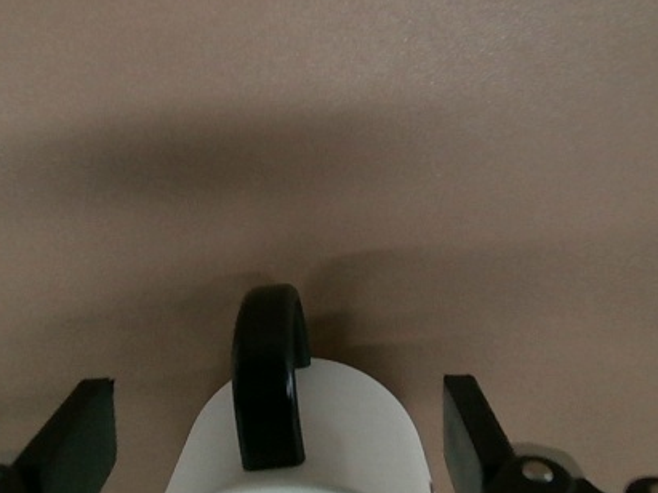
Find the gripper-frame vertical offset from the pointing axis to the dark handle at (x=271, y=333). 14 mm up
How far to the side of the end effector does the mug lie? 7 mm to the right
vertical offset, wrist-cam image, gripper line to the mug 13 mm down
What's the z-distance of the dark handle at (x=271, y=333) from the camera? Approximately 167 mm
